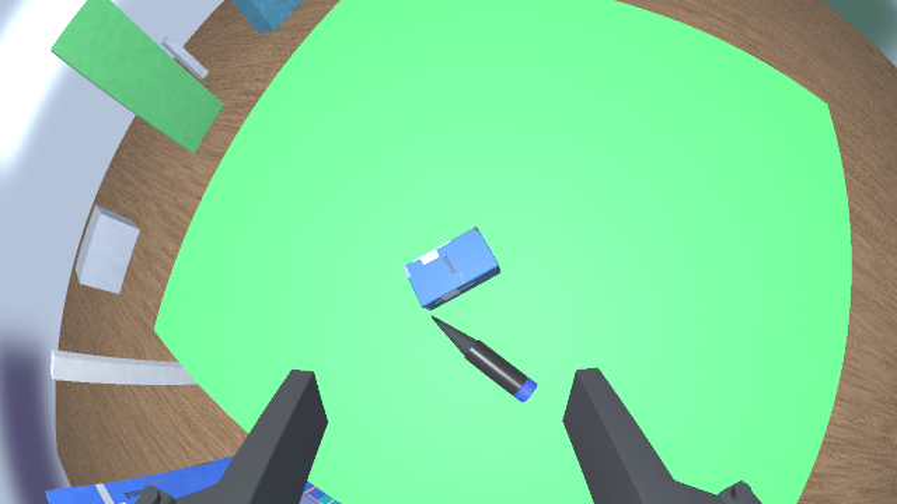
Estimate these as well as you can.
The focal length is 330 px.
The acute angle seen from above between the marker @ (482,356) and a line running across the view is 39 deg.
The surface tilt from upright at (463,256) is 90 deg.
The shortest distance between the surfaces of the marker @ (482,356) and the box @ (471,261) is 5 millimetres.
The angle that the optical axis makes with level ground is 71 deg.
